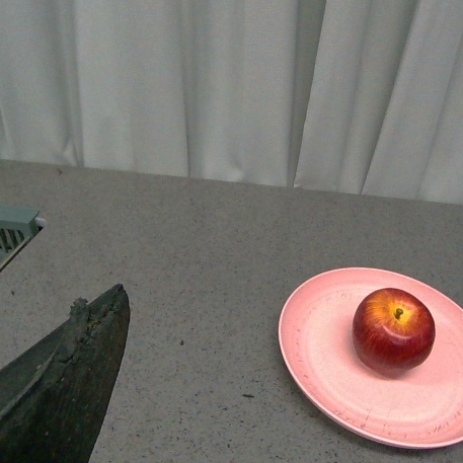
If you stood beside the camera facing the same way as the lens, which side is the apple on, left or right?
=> Right.
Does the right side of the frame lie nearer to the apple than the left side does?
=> Yes.
